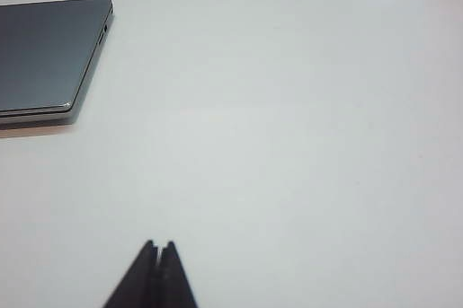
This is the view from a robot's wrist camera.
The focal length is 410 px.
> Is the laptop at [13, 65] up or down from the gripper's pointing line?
down
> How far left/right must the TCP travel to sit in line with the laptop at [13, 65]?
left: 0.173 m
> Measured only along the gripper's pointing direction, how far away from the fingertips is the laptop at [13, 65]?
about 0.281 m
